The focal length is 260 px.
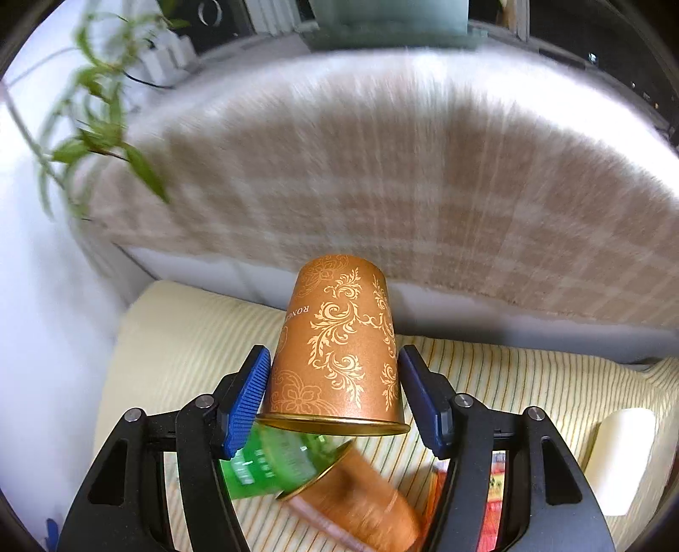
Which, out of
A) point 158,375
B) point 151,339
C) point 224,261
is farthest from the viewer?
point 151,339

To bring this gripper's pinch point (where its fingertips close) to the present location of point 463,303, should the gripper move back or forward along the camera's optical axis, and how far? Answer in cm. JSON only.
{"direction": "forward", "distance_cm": 3.8}

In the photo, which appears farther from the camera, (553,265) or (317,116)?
(553,265)

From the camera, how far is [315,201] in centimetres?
12.1

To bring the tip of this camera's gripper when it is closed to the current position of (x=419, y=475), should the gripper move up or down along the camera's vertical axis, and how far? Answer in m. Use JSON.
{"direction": "down", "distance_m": 0.119}

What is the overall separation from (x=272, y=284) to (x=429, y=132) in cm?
18.8

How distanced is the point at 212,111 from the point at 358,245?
0.346 ft

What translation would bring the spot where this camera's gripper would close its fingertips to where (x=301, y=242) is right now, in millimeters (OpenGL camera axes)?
(-21, 61, -26)

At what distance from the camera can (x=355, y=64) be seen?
0.289ft

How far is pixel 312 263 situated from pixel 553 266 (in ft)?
0.433

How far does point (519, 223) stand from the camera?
93 mm

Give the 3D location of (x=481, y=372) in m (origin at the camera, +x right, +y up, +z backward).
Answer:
(0.128, -0.079, -0.195)

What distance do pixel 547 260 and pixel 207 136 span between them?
179 millimetres

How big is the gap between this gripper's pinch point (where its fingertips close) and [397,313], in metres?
0.095

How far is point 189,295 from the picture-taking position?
296 mm

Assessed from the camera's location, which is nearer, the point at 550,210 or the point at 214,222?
the point at 550,210

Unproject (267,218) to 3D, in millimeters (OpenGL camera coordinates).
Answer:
(-38, 37, -142)

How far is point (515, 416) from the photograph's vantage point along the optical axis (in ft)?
0.211

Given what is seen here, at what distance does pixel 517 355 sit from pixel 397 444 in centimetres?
13.6

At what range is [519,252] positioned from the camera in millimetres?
108

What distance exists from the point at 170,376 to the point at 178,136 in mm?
251

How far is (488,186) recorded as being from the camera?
0.278ft

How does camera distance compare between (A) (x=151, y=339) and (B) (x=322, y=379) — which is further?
(A) (x=151, y=339)

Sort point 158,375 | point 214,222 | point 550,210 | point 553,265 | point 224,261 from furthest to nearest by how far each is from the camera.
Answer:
point 158,375 > point 224,261 > point 214,222 > point 553,265 > point 550,210

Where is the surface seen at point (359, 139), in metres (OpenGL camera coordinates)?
(0.009, 0.053, -0.086)

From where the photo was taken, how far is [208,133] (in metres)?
0.097

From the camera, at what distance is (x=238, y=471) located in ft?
0.438
